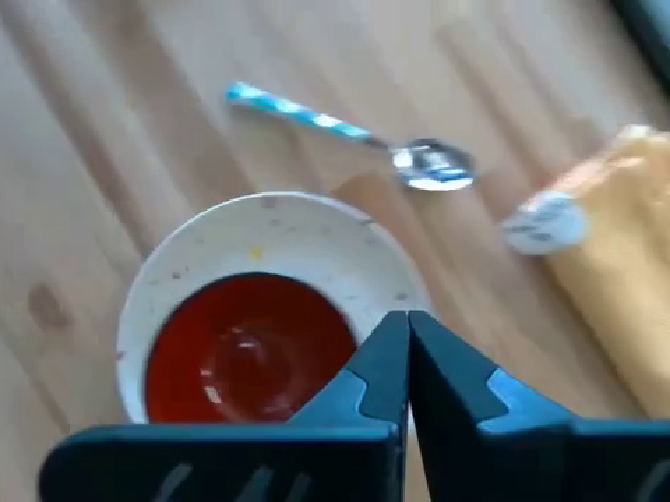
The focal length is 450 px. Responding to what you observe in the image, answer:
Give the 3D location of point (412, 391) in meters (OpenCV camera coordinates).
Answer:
(0.015, 0.028, 0.089)

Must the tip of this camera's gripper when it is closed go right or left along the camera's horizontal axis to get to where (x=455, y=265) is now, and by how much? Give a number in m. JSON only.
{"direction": "right", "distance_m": 0.069}

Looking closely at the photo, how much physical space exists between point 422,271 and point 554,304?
0.104m

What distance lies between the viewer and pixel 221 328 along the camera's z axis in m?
0.266

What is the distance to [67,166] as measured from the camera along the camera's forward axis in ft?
1.026

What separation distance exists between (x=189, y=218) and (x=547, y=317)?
266mm

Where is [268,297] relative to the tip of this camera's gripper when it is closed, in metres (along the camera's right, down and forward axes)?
(-0.055, 0.008, 0.150)

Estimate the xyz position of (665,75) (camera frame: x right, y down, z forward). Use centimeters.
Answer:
(26.7, -14.2, 34.5)

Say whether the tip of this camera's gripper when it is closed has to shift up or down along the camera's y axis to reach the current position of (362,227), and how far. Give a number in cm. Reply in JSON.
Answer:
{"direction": "up", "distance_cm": 3.5}

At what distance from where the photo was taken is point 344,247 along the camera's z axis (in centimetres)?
31.9

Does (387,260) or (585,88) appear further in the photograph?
(585,88)

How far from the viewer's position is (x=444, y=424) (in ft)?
0.235

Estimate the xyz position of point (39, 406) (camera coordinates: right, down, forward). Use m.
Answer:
(-0.184, 0.097, 0.296)

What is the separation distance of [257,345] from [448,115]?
0.215 meters

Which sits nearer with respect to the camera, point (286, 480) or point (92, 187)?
point (286, 480)

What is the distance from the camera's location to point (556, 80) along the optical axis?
0.346m

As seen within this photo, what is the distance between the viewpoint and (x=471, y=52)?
34.3 centimetres

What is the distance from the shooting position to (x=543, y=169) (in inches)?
13.27

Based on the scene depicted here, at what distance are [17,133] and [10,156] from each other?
1.6 cm

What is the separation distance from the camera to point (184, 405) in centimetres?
25.3

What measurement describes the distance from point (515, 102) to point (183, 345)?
0.290 metres

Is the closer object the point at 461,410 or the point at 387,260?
the point at 461,410

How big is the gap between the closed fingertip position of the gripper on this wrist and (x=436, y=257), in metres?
0.224

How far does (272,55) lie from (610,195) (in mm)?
256

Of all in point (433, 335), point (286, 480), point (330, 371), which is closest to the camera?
point (286, 480)

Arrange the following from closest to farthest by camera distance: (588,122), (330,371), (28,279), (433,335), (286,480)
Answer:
(286,480)
(433,335)
(330,371)
(28,279)
(588,122)

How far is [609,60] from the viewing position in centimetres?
35.0
